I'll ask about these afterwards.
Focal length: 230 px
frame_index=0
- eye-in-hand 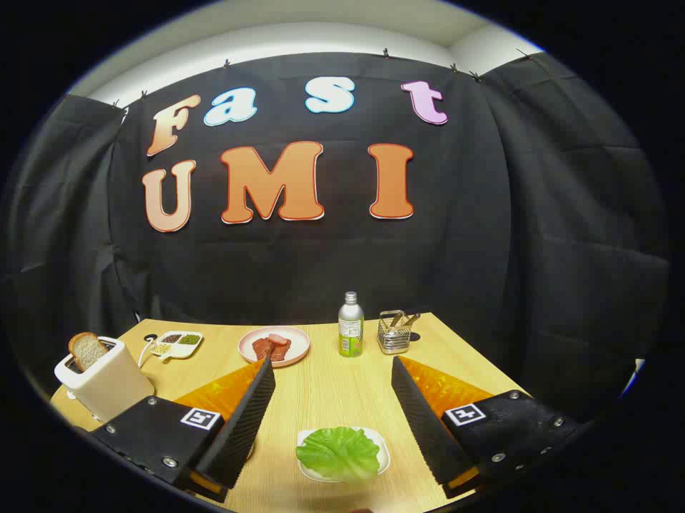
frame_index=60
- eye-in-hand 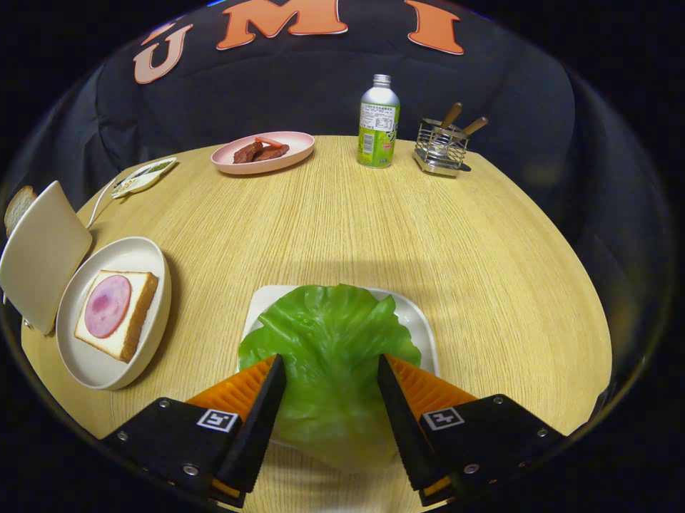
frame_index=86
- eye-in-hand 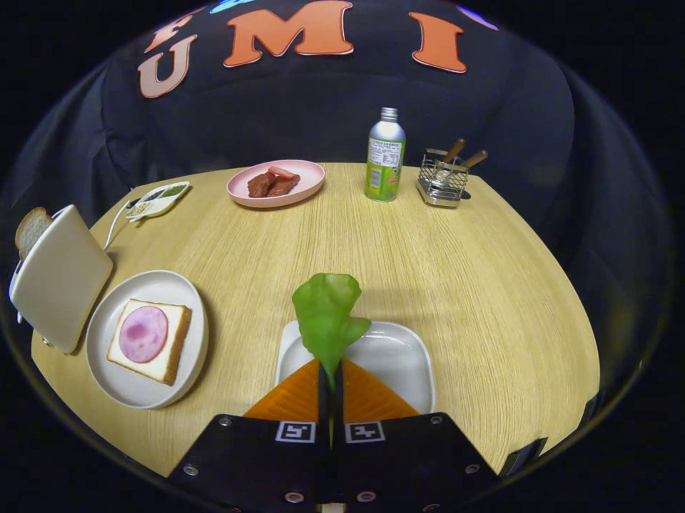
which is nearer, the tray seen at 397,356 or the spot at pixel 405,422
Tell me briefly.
Looks like the spot at pixel 405,422.
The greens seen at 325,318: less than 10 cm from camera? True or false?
False
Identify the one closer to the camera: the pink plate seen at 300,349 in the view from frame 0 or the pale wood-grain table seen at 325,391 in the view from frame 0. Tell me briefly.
The pale wood-grain table, it seems.
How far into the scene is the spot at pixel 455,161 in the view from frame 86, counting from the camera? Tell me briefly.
37.1 cm.
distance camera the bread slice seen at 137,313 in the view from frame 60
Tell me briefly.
Maybe 14.3 cm.
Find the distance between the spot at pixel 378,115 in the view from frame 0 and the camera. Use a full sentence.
The camera is 70.5 cm from the spot at pixel 378,115 in the view from frame 0.
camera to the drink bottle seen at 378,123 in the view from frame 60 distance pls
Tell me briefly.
Its depth is about 30.9 cm.
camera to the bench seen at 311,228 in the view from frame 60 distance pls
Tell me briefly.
The depth is 26.5 cm.
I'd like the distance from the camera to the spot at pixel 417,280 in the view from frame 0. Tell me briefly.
It's roughly 85.1 cm from the lens.
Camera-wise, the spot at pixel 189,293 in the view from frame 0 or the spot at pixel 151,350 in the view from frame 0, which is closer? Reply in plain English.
The spot at pixel 151,350 in the view from frame 0, by the look of it.
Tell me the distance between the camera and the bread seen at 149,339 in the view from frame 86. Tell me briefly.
About 16.8 cm from the camera.
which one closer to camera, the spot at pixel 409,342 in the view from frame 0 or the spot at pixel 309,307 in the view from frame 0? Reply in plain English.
Closer: the spot at pixel 409,342 in the view from frame 0
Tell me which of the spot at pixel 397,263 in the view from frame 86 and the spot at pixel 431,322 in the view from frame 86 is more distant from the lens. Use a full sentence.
The spot at pixel 397,263 in the view from frame 86 is further.
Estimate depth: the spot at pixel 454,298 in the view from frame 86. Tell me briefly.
Roughly 26.0 cm from the viewpoint.
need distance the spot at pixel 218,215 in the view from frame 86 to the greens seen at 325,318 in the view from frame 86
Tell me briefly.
Roughly 36.7 cm in a straight line.
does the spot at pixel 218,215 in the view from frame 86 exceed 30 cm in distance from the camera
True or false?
True
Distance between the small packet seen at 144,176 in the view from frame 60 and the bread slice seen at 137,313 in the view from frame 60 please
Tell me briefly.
Estimated: 44.8 cm.
